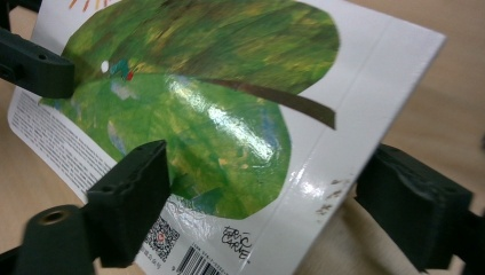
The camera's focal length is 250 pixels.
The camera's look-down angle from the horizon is 59°.
